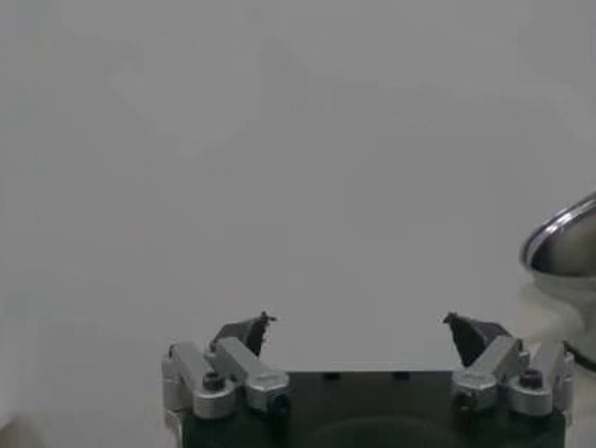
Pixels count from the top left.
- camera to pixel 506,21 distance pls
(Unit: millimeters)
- 552 millimeters.
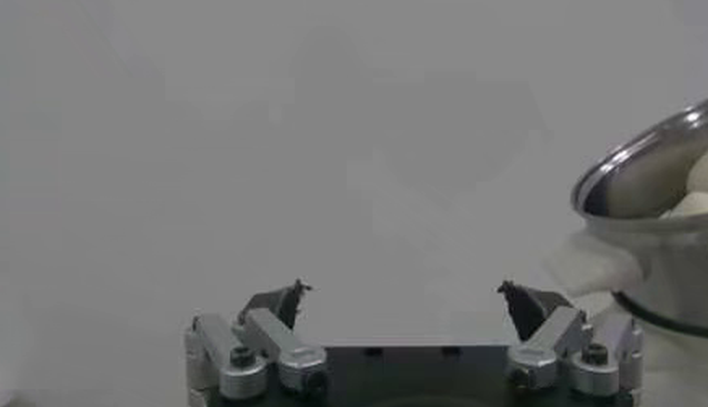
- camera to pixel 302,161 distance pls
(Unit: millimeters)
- 578 millimeters.
